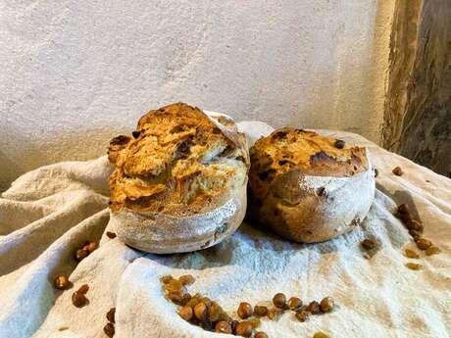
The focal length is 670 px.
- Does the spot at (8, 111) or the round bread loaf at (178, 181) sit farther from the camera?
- the spot at (8, 111)
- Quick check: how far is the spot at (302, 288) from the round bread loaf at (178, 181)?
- 17.5cm
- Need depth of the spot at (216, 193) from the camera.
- 71.2cm
